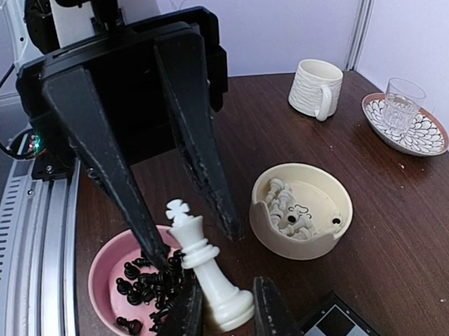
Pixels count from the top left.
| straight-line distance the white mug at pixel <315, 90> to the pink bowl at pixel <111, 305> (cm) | 46.4 |
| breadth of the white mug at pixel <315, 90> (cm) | 9.2 |
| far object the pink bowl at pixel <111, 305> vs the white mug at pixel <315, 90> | white mug |
